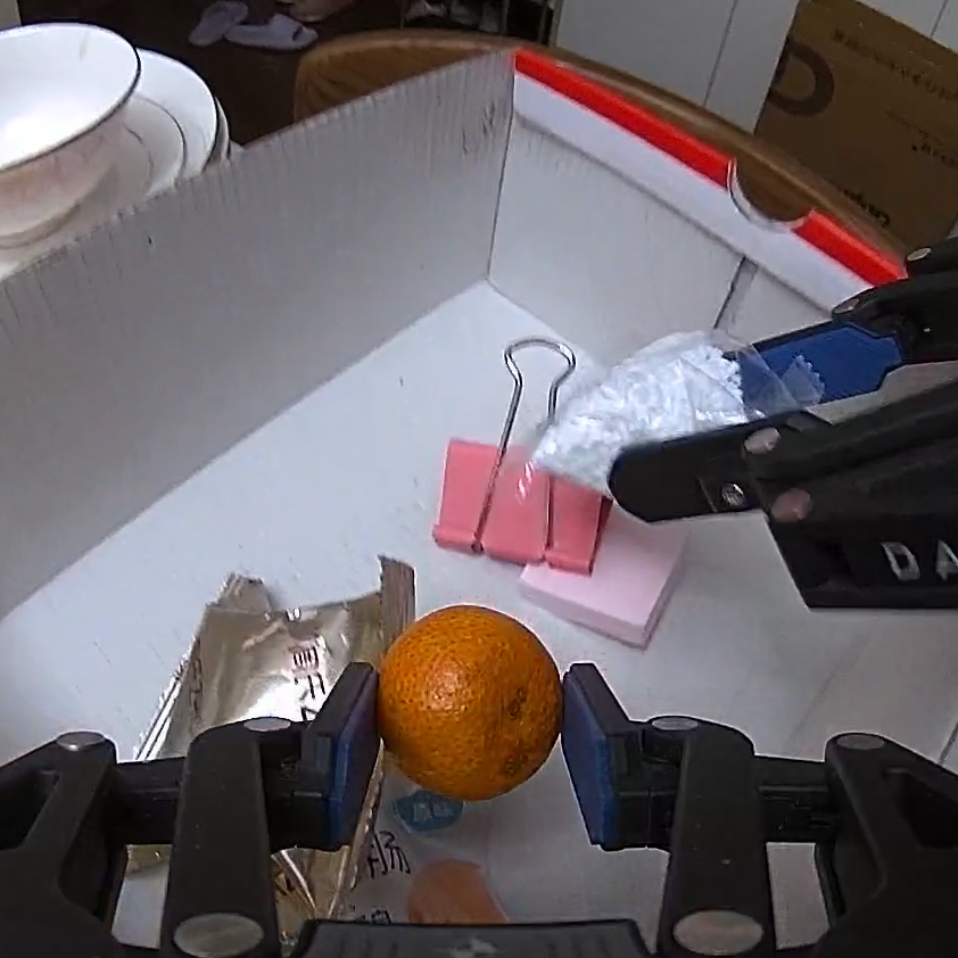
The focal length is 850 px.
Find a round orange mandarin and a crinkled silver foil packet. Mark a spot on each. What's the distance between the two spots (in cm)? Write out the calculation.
Round orange mandarin: at (471, 700), depth ≈ 13.7 cm
Crinkled silver foil packet: at (262, 668), depth ≈ 19.0 cm
Gap across the image ≈ 4.9 cm
Depth gap = 19.0 − 13.7 = 5.3 cm
Distance = √(gap across the image² + depth gap²) = √(4.9² + 5.3²) = 7.2 cm
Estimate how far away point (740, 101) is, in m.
1.645
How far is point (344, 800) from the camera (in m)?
0.103
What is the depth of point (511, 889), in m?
0.209
